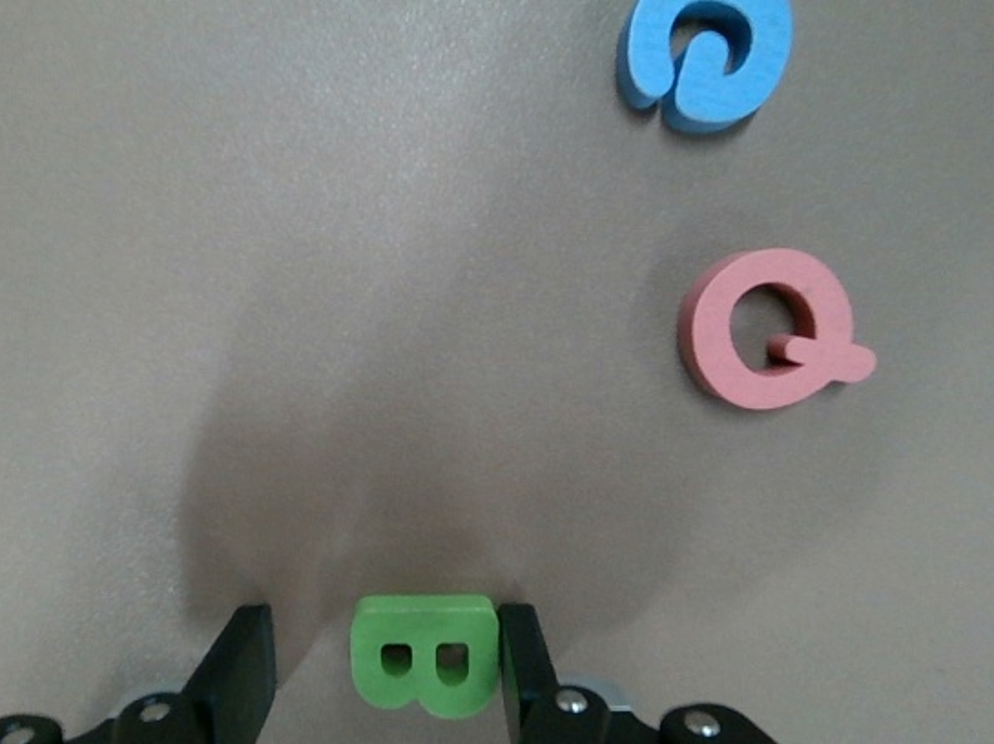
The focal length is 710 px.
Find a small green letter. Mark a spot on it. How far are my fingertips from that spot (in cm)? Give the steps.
Where the fingertips would meet: at (386, 639), depth ≈ 16.4 cm
Small green letter: at (422, 648), depth ≈ 14.6 cm
Ahead = object depth - fingertip depth = 14.6 - 16.4 = -1.8 cm
Right of the fingertips ≈ 0.9 cm
Down from the fingertips ≈ -0.5 cm
Distance = sqrt(ahead^2 + right^2 + down^2) = sqrt((-1.8)^2 + 0.9^2 + (-0.5)^2) = 2.1 cm
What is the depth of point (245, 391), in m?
0.149
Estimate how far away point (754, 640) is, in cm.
15.7
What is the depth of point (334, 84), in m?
0.142
